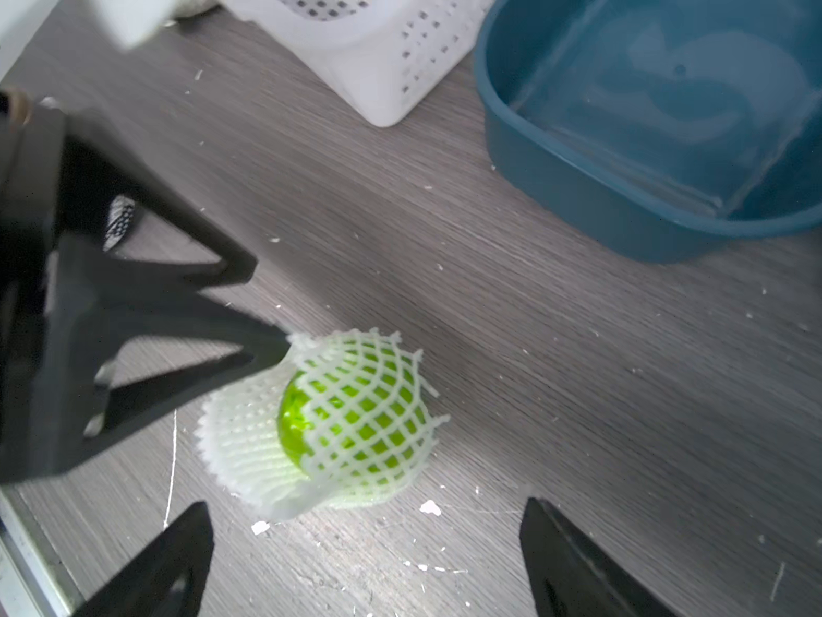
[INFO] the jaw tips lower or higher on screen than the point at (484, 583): Higher.
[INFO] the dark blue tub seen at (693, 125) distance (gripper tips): 25.5 cm.
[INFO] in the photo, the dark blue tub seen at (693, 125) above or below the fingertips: Above.
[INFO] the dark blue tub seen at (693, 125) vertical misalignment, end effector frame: 8.9 cm up.
